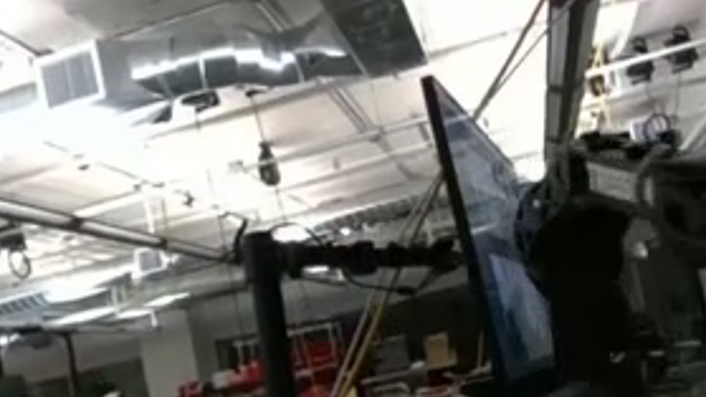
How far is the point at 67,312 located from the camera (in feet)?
16.640

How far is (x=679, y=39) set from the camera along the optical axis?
182.32 inches

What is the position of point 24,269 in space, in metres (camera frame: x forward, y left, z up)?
(5.104, 2.058, -0.447)

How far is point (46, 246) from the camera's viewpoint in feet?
16.934

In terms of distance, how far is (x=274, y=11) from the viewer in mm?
3900

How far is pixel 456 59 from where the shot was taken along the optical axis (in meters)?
4.167

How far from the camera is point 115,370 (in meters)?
4.903

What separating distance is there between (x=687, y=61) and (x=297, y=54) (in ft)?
7.494

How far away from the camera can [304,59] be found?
12.377 feet

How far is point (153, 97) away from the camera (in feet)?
12.067

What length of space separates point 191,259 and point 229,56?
1993 mm

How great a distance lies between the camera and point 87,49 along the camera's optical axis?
370.7cm

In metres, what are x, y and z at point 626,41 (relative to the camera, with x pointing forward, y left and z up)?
(4.624, -1.500, 0.849)

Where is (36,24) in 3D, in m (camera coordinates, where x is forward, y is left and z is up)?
(3.612, 1.354, 0.738)
